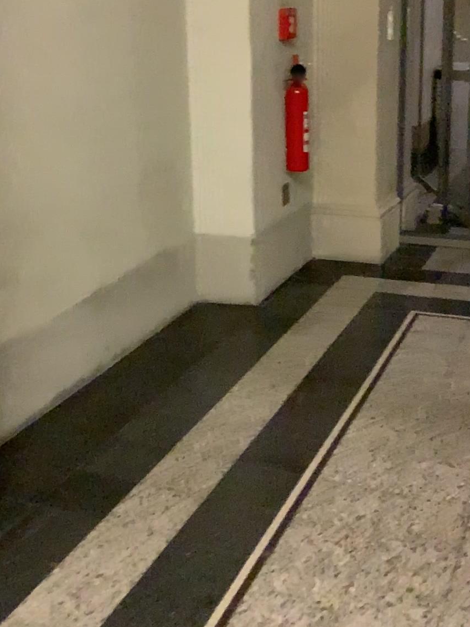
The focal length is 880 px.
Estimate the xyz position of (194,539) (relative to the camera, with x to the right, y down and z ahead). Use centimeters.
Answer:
(-10, 54, 219)

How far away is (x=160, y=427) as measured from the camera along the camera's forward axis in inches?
109

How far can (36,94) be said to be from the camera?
8.59 feet

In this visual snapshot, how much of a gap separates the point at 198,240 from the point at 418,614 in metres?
2.16

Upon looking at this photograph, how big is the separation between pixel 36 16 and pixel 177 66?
104 centimetres

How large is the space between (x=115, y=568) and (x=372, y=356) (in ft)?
4.91

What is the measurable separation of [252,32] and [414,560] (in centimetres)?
224

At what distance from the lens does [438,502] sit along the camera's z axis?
234 centimetres

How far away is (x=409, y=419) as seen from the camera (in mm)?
2793

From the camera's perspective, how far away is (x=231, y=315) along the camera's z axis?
3769 mm

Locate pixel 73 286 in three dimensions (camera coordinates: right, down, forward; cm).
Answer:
(-55, -9, 295)

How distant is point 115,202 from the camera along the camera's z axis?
10.4 feet

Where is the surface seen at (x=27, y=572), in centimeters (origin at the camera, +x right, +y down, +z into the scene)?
(-47, 59, 206)

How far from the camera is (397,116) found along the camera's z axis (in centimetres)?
456

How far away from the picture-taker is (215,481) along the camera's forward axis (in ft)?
8.05

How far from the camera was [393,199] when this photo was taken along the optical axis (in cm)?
445
